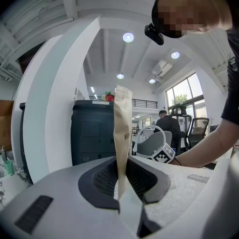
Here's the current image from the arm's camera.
Of point 62,153 and point 180,97, nearest the camera position is point 62,153.
Seen from the camera, point 141,106 lies at a depth of 21.3 feet.
Point 155,71 has a depth from the camera of 15.4 feet.
Of point 68,107 and point 131,74, nearest the camera position is point 68,107.
